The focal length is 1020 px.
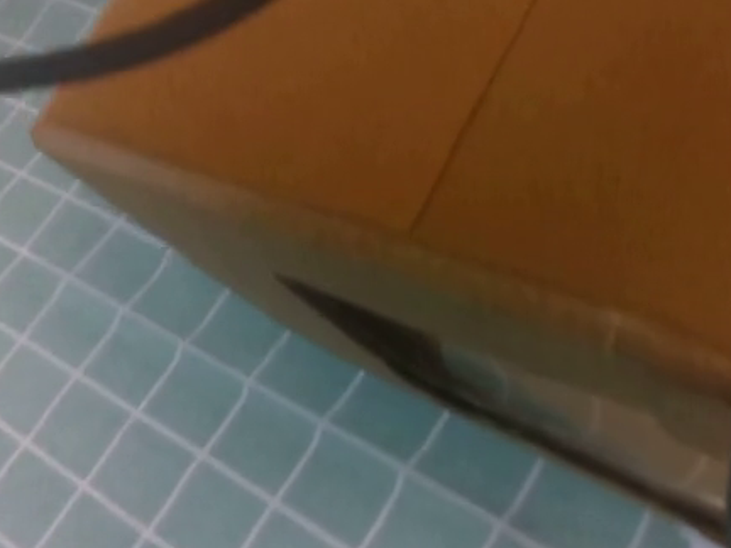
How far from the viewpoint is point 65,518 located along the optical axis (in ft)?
1.596

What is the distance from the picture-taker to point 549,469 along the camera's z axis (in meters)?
0.406

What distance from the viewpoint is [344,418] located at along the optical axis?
0.456 meters

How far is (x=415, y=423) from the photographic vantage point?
44.0 cm

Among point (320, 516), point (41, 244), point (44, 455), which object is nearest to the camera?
point (320, 516)

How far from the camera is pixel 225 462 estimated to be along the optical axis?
0.468m

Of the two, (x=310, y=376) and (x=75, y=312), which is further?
(x=75, y=312)

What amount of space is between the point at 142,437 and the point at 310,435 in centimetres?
8.9

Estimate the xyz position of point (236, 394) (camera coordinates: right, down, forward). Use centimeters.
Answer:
(-6.1, 5.7, 48.7)

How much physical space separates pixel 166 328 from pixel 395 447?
150mm

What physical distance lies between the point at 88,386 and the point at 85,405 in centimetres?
1.0

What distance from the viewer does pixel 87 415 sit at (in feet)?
1.690

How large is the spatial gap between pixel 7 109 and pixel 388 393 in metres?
0.369

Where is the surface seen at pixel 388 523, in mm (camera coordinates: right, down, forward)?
(9, 103, 421)

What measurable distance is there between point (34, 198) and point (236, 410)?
0.224 meters

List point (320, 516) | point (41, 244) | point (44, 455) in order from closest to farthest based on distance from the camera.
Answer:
point (320, 516) → point (44, 455) → point (41, 244)

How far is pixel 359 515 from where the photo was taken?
428 millimetres

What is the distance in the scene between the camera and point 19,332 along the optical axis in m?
0.566

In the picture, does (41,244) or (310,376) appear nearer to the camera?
(310,376)

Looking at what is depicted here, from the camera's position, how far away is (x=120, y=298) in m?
0.550

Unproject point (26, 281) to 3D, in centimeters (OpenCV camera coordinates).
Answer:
(-18.9, 0.4, 58.5)

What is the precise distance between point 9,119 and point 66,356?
0.683 feet
